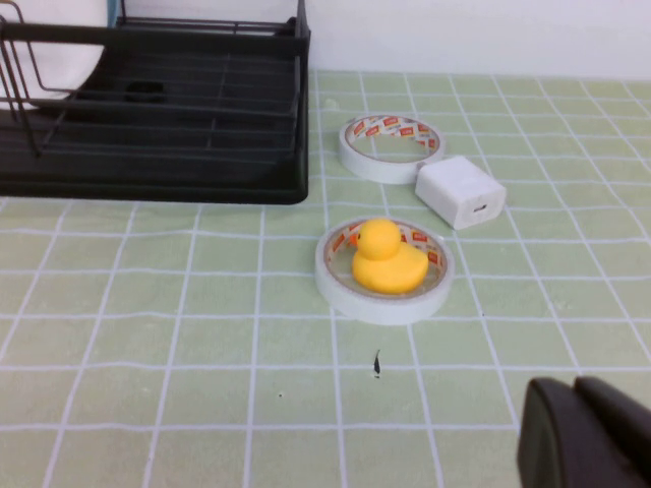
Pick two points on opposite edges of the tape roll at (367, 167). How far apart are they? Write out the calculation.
True span: about 9.1 cm
Edges: (340, 149), (445, 149)
Span in pixels = 445 - 340 = 105 px
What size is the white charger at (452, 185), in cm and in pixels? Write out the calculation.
True span: about 6.7 cm
Edges: (425, 164), (492, 218)
Span in pixels = sqrt((492 - 425)^2 + (218 - 164)^2) = 86 px
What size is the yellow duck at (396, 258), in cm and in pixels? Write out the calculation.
True span: about 4.8 cm
Edges: (357, 251), (427, 264)
Span in pixels = sqrt((427 - 357)^2 + (264 - 251)^2) = 71 px
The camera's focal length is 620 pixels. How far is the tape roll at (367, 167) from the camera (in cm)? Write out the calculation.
Depth = focal length * true span / span in pixels = 620 * 9.1 / 105 = 53.7 cm
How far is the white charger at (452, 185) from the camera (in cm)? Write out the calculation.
Depth = focal length * true span / span in pixels = 620 * 6.7 / 86 = 48.3 cm
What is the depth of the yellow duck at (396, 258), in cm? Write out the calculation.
Depth = focal length * true span / span in pixels = 620 * 4.8 / 71 = 41.9 cm
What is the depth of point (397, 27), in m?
0.660
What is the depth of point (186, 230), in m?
0.457
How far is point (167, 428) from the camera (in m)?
0.331
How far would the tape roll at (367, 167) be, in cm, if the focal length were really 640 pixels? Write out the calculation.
Depth = focal length * true span / span in pixels = 640 * 9.1 / 105 = 55.5 cm
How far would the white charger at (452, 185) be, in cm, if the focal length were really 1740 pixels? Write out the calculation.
Depth = focal length * true span / span in pixels = 1740 * 6.7 / 86 = 135.6 cm
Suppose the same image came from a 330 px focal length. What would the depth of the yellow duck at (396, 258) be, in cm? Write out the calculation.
Depth = focal length * true span / span in pixels = 330 * 4.8 / 71 = 22.3 cm
